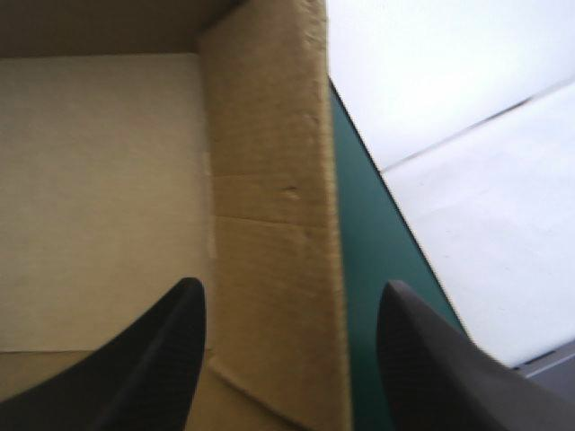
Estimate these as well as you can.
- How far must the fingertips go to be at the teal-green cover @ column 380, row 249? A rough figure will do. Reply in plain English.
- The teal-green cover @ column 380, row 249 is located 17 cm from the end effector's fingertips.
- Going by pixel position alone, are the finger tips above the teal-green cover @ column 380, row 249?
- No.
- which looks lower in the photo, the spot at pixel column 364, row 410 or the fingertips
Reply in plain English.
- In the photo, the spot at pixel column 364, row 410 appears lower than the fingertips.
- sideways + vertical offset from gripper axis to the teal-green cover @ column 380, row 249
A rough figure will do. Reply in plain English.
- To center the teal-green cover @ column 380, row 249 on the tool axis, the gripper moves 6 cm right and 6 cm down.
